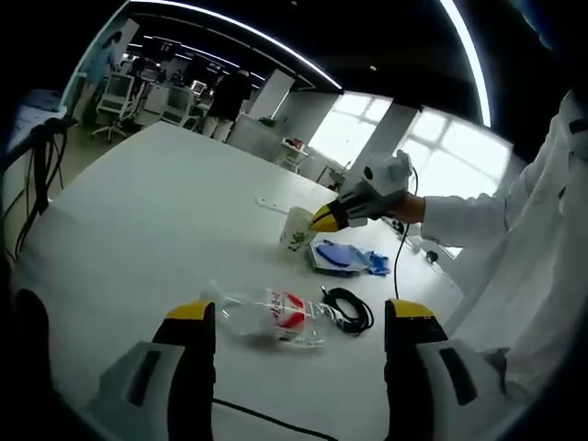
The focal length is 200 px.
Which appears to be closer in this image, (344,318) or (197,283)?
(197,283)

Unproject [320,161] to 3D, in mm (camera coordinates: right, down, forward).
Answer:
(441, -1254, 4103)

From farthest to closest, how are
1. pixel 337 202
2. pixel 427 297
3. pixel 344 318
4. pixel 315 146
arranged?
pixel 315 146, pixel 427 297, pixel 337 202, pixel 344 318

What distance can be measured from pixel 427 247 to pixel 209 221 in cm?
254.2

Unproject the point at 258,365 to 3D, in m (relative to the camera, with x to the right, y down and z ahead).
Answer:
(-0.045, 0.159, 0.162)

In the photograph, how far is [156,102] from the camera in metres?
2.080

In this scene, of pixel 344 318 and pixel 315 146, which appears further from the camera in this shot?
pixel 315 146

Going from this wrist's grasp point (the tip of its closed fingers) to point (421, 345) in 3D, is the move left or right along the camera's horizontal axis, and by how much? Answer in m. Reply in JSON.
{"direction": "right", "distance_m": 0.056}

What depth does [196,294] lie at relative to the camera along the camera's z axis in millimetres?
197

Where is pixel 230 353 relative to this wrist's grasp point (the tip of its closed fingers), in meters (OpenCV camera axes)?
(-0.071, 0.091, 0.034)

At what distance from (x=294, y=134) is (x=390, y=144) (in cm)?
324.5

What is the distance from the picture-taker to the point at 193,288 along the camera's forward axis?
7.90 inches

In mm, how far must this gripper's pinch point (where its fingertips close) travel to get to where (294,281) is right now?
209

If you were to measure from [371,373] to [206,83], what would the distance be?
363.1cm

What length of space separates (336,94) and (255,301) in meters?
5.432

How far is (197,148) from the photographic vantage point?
2.098 feet

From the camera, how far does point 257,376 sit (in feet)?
0.488

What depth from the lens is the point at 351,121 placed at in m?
3.730

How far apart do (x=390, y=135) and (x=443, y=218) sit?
3.222 meters

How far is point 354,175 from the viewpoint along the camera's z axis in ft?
10.922

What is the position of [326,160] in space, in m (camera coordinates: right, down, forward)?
(0.565, -1.238, 3.973)

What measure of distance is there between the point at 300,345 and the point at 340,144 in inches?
161.99

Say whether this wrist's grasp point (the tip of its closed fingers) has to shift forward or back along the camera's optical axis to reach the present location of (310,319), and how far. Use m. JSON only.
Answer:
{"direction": "forward", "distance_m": 0.077}

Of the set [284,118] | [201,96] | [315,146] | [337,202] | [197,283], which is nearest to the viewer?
[197,283]

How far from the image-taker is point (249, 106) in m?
4.997

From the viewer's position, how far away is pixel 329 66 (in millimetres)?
3516

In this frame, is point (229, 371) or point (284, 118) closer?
point (229, 371)
